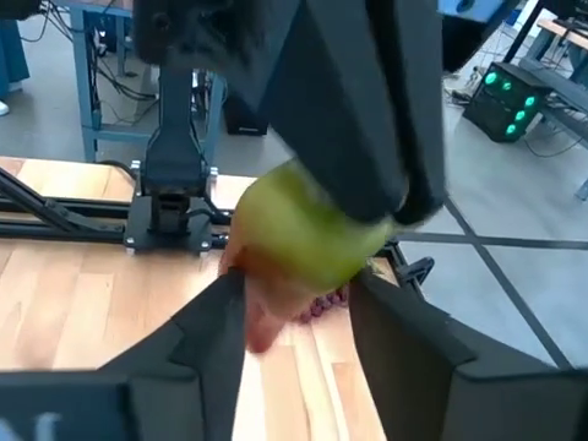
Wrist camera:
Looking at this photo, what's the depth of the yellow-green fruit near (x=297, y=227), in m? Use a full sentence. Answer: The range from the camera to the yellow-green fruit near (x=297, y=227) is 0.087 meters.
Is the surface at (x=184, y=121) at less than 0.73 meters from the camera? Write 1 for yes and 0 for no. Answer: 1
Estimate, in the real 3D scene, the distance from the yellow-green fruit near (x=297, y=227) to the surface at (x=272, y=270). In m, please. Use a full sentence. Answer: The surface at (x=272, y=270) lies at a distance from the yellow-green fruit near (x=297, y=227) of about 0.014 meters.
Work out how far the surface at (x=493, y=207) is from the surface at (x=395, y=162). In m, please. Use a full sentence. Answer: The estimated distance from the surface at (x=395, y=162) to the surface at (x=493, y=207) is 2.795 meters.
How far off is the surface at (x=159, y=135) from whoever took this picture, in m? Use a full sentence. Answer: The range from the camera to the surface at (x=159, y=135) is 0.492 meters.
How far away does the surface at (x=493, y=207) sit from the point where this was shot, in m? Use a full sentence. Answer: The picture puts the surface at (x=493, y=207) at a depth of 2.583 meters.
